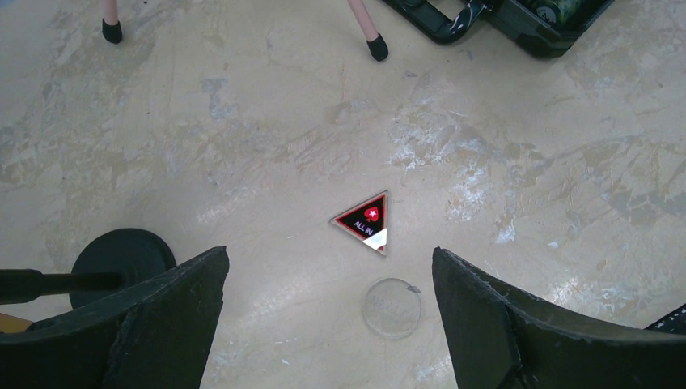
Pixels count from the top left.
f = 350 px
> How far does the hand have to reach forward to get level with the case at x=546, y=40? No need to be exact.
28 centimeters
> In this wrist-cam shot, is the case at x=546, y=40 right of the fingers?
yep
